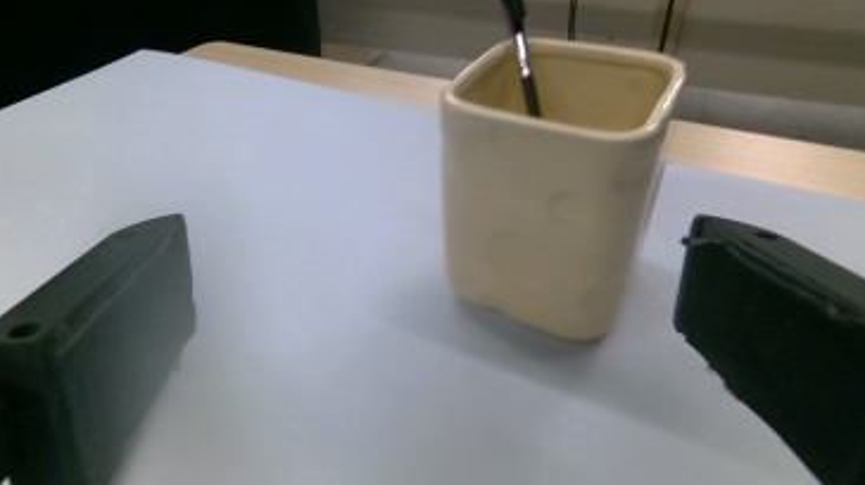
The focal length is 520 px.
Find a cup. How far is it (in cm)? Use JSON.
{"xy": [552, 174], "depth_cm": 18.3}
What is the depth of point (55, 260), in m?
0.315
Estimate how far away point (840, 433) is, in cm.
6.3
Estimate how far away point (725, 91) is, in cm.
129.7
